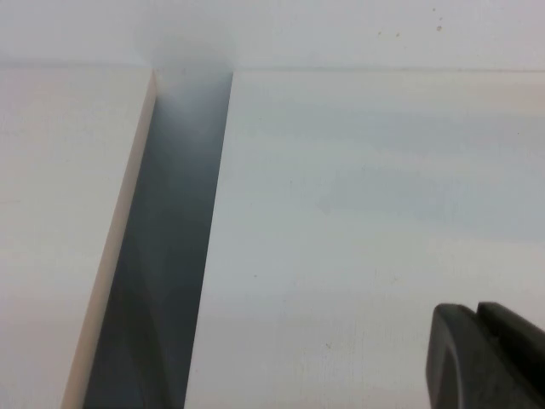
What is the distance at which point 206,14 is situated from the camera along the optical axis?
1.782 feet

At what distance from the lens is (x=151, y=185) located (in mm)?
691

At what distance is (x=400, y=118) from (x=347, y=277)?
0.716 ft

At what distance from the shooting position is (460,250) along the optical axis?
34.6 centimetres

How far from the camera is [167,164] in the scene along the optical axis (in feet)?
2.195

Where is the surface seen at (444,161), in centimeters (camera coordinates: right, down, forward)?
(14.5, -4.2, 43.0)

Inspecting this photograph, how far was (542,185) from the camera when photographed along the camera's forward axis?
15.79 inches

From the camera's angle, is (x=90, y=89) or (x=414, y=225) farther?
(x=90, y=89)

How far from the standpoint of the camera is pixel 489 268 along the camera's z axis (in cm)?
33.2

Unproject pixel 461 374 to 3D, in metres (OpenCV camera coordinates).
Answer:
(0.031, 0.026, 0.084)

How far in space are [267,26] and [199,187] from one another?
234mm

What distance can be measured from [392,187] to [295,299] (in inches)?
5.53

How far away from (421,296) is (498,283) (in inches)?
2.00

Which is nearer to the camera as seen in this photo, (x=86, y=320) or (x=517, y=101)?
(x=86, y=320)

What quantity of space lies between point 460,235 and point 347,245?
0.261 ft

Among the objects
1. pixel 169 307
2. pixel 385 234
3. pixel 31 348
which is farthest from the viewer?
pixel 169 307

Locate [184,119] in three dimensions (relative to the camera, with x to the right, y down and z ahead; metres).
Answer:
(-0.103, -0.112, 0.625)

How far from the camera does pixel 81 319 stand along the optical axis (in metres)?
0.316

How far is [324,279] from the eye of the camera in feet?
1.071

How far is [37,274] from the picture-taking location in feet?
1.131

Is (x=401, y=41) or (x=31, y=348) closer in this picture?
(x=31, y=348)

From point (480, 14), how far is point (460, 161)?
0.697 ft

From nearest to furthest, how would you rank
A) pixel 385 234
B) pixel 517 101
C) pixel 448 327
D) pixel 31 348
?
pixel 448 327 → pixel 31 348 → pixel 385 234 → pixel 517 101
